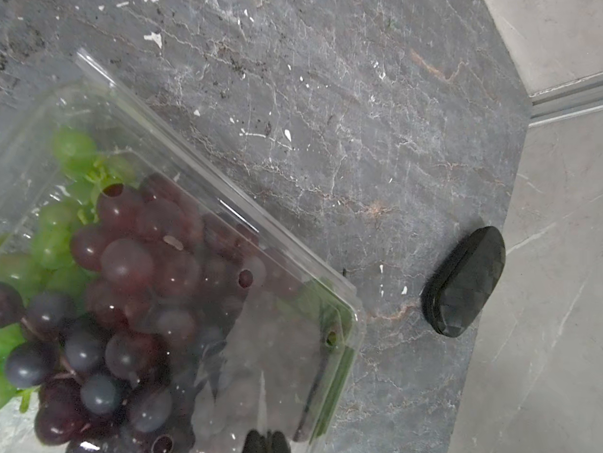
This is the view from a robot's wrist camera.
Relative to the camera, the black oval case at pixel [463, 282] sits at a depth of 14.6 inches.
A grasp on the black oval case at pixel [463, 282] requires a jaw opening of about 2.6 inches.
